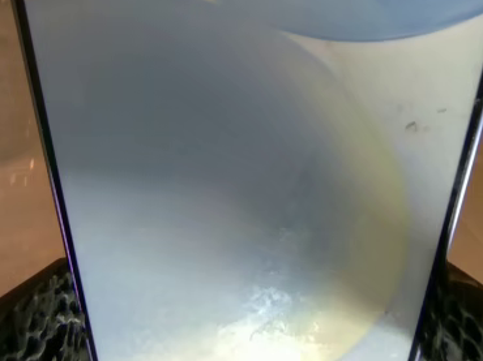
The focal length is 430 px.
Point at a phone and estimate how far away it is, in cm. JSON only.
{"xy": [263, 33], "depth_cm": 6.7}
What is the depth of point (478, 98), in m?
0.070
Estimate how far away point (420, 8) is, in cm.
6.5
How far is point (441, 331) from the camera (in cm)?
8.5
